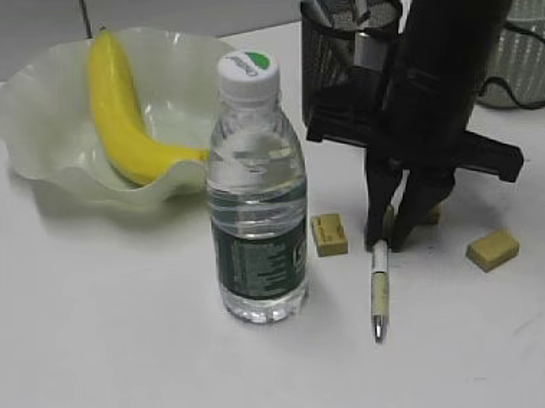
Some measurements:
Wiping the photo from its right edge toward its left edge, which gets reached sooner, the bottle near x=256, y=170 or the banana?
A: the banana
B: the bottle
B
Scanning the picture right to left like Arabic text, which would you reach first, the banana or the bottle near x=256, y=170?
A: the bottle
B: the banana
A
